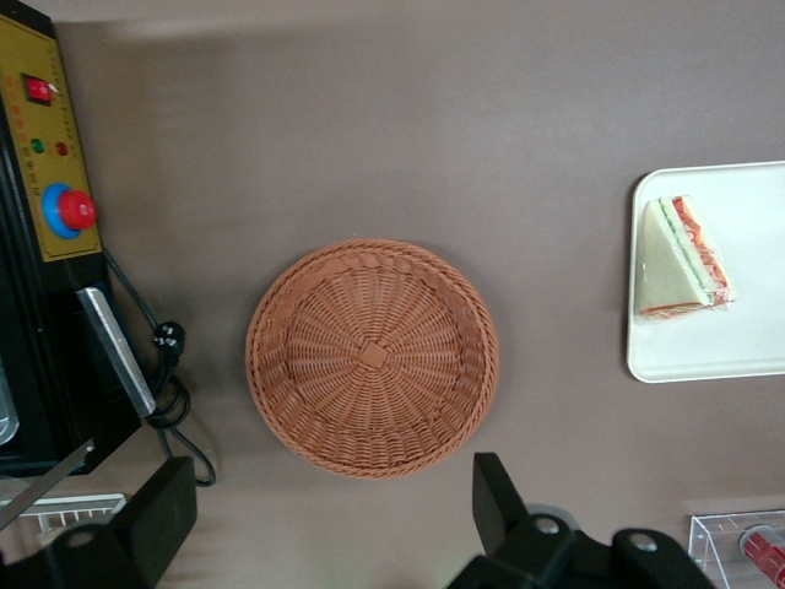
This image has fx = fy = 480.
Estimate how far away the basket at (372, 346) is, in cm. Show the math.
True size ≈ 29.0 cm
Edge pixels: (245, 358), (497, 358)
Size in the image = 497 − 245 = 252 px
Depth = focal length × true size / size in the image = 480 × 29.0 / 252 = 55.2 cm
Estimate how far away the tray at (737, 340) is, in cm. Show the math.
True size ≈ 26.5 cm
Edge pixels: (705, 167), (705, 378)
Size in the image = 378 − 167 = 211 px
Depth = focal length × true size / size in the image = 480 × 26.5 / 211 = 60.3 cm
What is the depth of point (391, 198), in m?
0.564
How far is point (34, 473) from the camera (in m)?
0.479
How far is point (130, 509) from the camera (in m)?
0.111
